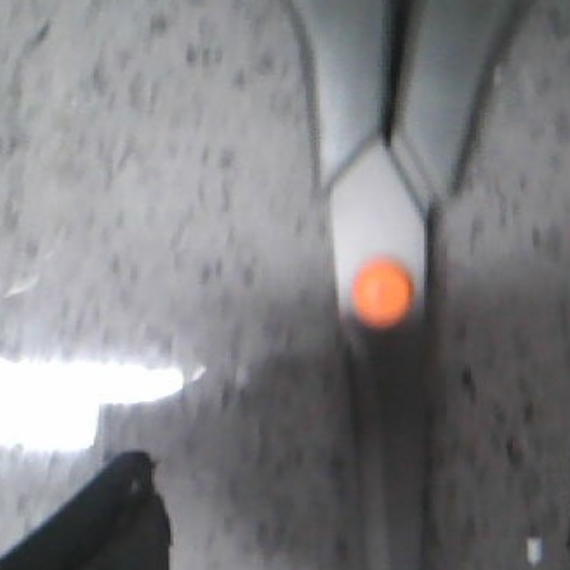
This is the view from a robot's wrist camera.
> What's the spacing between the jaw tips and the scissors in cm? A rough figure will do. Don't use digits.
seven centimetres
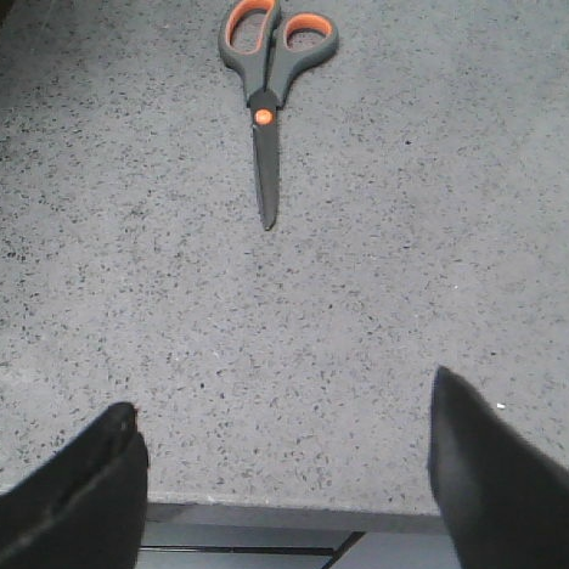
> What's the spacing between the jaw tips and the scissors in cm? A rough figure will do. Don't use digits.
thirty-two centimetres
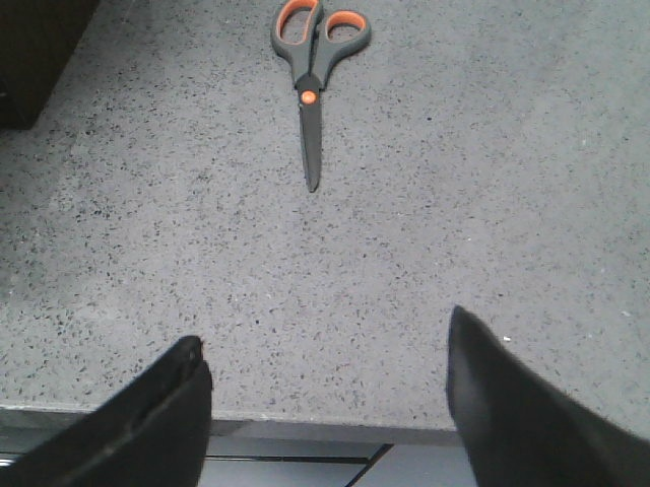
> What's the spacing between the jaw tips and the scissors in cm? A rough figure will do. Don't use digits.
thirty-two centimetres
